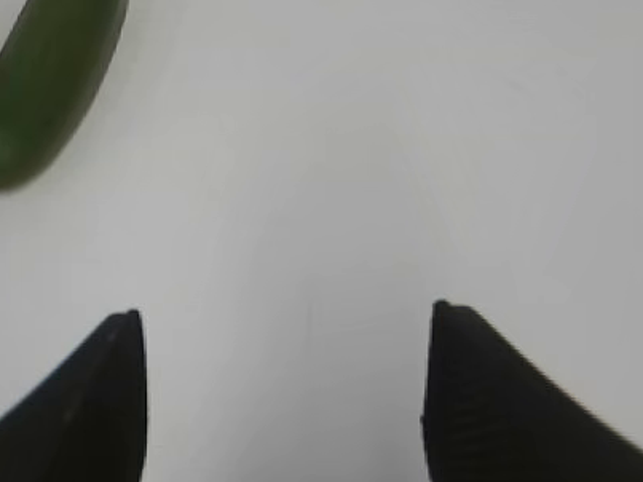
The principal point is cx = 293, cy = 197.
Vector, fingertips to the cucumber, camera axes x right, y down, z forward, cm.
(-12.6, -8.1, 27.3)
